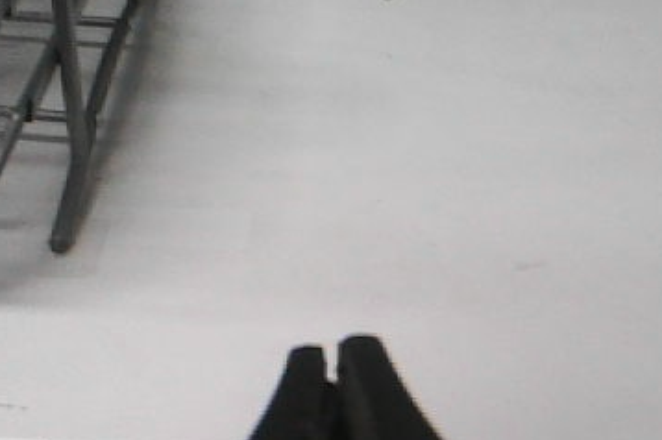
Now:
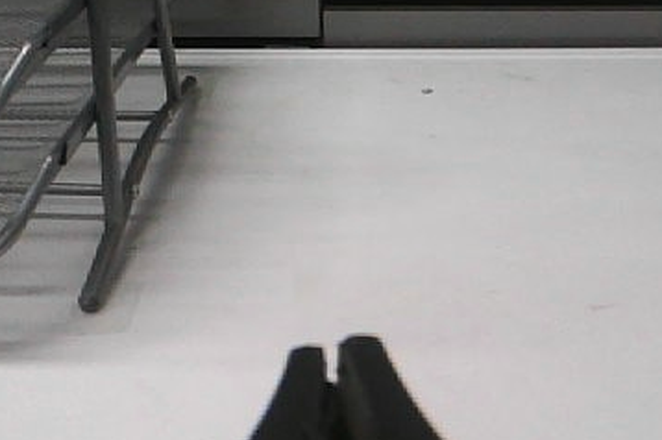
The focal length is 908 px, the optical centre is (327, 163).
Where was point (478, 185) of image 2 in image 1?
[428, 117]
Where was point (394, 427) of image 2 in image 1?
on the gripper
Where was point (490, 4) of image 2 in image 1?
out of view
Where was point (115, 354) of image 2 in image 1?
[85, 298]
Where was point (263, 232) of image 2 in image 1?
[222, 164]
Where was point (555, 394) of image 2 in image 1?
[478, 355]
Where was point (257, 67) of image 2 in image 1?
out of view
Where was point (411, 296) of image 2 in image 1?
[358, 245]
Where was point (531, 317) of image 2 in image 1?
[464, 271]
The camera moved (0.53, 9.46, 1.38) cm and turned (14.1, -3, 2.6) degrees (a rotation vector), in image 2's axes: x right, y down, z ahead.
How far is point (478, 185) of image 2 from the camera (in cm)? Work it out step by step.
Same point in image 1: (428, 117)
Lens distortion: small
Without the rotation = (428, 117) rotated by (-14.1, 3, -2.6) degrees = (482, 337)
Parallax in y = 337 − 185 = 152 px
Pixels from centre = 337 − 163 = 174 px
Depth = (focal length × move down − pixels from centre × move ahead) ÷ parallax = (908 × 9.46 − 174 × 1.38) ÷ 152 = (8589.68 − 240.12) ÷ 152 = 8349.56 ÷ 152 = 54.9 cm
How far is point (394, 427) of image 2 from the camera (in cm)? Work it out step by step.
Same point in image 1: it moves with the camera, so can't triangulate
Depth ≈ 8.9 cm
